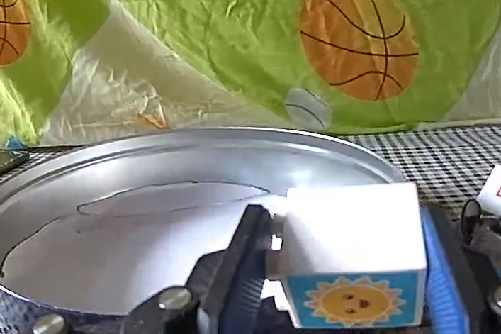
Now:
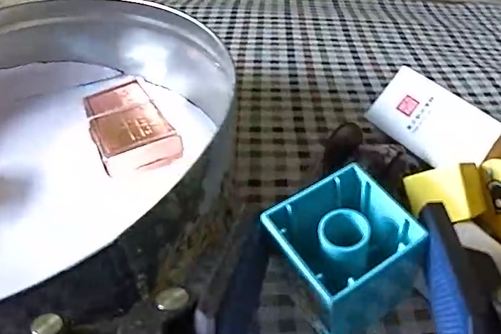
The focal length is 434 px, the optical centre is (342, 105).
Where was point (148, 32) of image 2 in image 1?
[288, 155]
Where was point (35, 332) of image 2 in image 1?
on the gripper
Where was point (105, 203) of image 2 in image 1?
hidden
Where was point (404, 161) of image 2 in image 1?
out of view
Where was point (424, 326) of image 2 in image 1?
out of view
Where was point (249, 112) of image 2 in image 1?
hidden
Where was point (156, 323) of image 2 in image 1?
on the gripper
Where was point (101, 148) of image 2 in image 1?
hidden
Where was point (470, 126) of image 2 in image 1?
out of view
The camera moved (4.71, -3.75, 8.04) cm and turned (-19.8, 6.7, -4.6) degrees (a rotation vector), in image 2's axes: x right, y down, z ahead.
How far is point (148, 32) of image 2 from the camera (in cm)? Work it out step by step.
Same point in image 1: (288, 155)
Lens distortion: too large to triangulate
Depth by eye ≈ 25.1 cm
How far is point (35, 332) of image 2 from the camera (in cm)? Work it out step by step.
Same point in image 1: it moves with the camera, so can't triangulate
Depth by eye ≈ 5.9 cm
